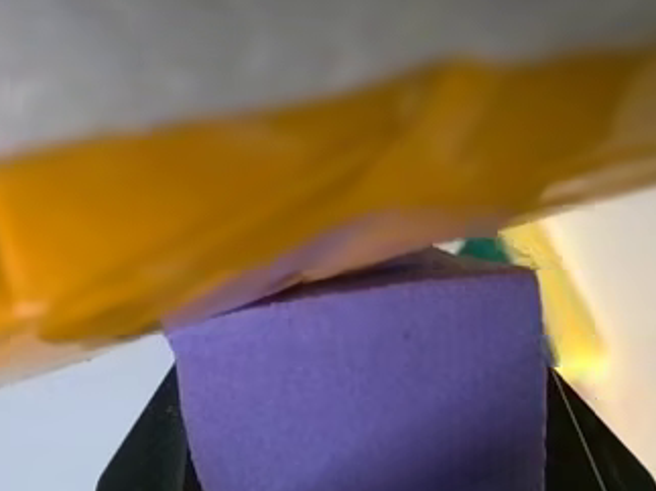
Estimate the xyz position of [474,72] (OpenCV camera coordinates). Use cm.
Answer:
(0.9, -1.1, 5.2)

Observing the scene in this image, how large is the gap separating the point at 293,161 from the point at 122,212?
0.011 meters

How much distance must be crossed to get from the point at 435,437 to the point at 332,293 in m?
0.014

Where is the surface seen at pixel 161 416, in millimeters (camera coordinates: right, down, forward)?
(-17, 17, 80)

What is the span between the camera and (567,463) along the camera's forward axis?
0.075m

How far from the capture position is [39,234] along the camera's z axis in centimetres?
4.9

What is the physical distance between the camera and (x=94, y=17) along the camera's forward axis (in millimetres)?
43

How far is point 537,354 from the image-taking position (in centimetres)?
6.2

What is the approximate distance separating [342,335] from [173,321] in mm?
13

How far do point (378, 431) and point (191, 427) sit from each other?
15mm

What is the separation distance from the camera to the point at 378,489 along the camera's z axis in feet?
0.206

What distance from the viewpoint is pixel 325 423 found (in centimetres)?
6.2

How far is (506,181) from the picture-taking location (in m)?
0.061

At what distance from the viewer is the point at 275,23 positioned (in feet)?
0.152

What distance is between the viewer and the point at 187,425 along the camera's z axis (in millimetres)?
65

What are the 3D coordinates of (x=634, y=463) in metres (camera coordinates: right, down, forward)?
(0.029, 0.021, 0.077)
